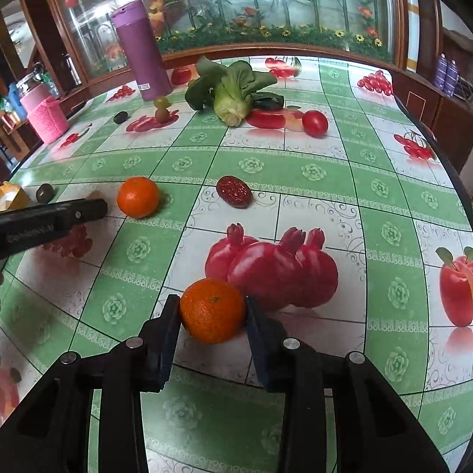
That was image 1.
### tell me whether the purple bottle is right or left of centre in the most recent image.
left

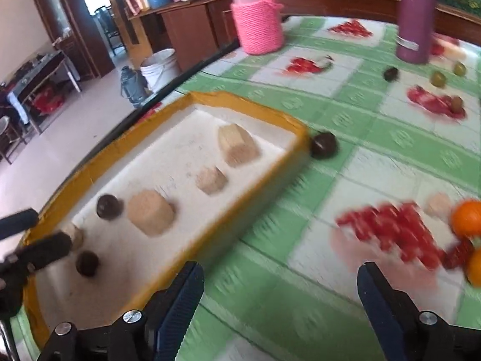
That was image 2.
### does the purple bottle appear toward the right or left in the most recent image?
right

